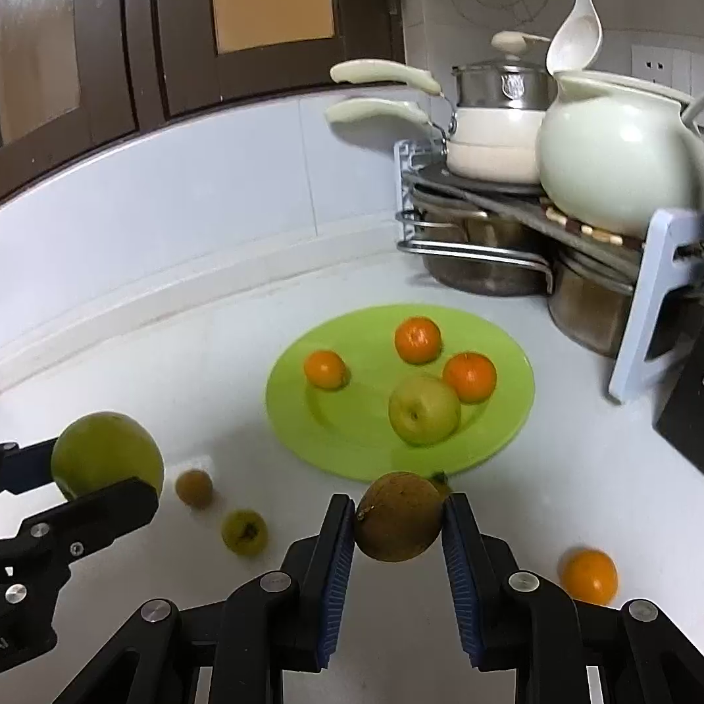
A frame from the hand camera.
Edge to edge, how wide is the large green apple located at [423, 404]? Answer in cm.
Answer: Roughly 4.8 cm.
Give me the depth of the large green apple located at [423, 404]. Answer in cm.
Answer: Roughly 26.6 cm.
